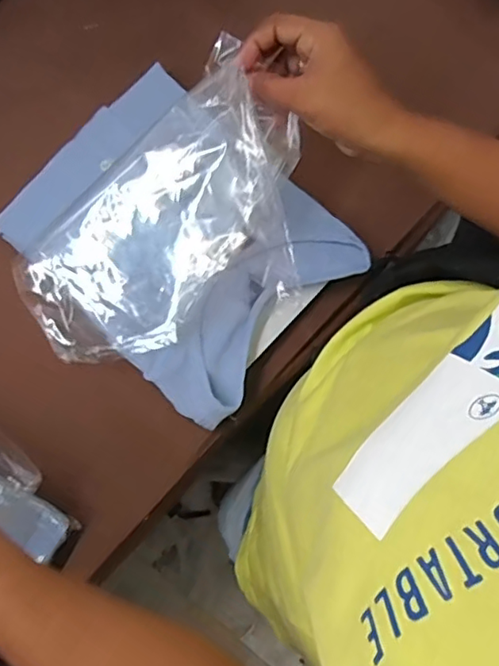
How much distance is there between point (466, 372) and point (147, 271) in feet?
0.94

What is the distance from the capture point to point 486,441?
19.6cm

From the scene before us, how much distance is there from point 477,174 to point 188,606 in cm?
123.4

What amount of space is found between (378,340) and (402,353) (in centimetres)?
3.5

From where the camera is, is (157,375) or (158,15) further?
(158,15)

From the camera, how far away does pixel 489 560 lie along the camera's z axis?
6.52 inches

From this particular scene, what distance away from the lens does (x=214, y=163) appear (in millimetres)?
426

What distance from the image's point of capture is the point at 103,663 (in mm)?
309

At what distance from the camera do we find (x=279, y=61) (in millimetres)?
412

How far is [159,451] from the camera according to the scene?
1.684ft

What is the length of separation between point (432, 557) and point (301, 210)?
0.38 metres

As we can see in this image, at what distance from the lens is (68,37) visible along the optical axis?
0.55 m

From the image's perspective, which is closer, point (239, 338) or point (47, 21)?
point (239, 338)

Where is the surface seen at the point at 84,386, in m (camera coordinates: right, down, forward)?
(-0.157, 0.050, 0.538)

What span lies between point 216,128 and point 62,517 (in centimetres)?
33.1

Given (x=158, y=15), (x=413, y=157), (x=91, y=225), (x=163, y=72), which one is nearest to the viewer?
(x=413, y=157)

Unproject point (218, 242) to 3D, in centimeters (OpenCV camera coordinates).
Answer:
(-2.4, -7.0, 43.4)

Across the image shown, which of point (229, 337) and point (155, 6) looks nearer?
point (229, 337)

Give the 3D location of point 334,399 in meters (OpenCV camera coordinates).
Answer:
(0.051, 0.040, 0.339)

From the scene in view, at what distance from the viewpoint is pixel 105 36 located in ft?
1.84

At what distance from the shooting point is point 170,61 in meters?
0.57

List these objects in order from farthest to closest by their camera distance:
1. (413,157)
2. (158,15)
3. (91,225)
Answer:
1. (158,15)
2. (91,225)
3. (413,157)
